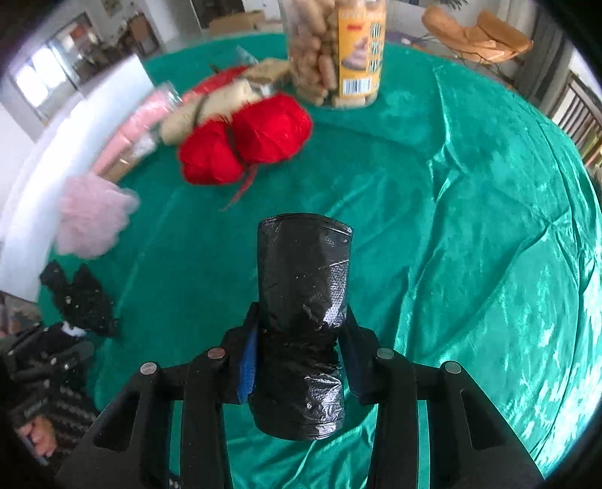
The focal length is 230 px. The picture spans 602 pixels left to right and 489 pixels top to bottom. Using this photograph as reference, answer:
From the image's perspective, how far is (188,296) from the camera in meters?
0.166

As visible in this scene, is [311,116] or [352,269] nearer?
[352,269]

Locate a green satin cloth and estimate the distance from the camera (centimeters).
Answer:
[470,226], 15.9 centimeters

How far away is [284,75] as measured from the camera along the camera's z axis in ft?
0.760

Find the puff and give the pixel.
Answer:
(92, 214)

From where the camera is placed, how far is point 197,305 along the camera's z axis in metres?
0.163

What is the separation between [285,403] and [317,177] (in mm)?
166

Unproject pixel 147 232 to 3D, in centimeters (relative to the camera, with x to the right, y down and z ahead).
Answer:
(-14.6, -1.7, 19.2)

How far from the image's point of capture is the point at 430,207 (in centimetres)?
16.9

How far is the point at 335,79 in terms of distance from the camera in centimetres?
18.6

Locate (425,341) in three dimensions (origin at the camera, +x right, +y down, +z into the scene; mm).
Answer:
(89, 64, 135)

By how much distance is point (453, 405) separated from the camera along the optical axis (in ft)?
0.155

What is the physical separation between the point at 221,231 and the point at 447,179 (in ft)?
0.679

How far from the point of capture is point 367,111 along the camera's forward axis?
8.52 inches

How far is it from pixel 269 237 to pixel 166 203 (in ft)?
0.525

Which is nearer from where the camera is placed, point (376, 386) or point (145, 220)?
point (376, 386)

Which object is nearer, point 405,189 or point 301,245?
point 301,245

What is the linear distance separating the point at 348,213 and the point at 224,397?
0.151 m

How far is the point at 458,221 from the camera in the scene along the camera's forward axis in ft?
0.532

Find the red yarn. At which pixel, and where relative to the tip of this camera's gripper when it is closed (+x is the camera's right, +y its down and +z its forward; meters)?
(248,139), offset (-0.039, -0.122, 0.034)
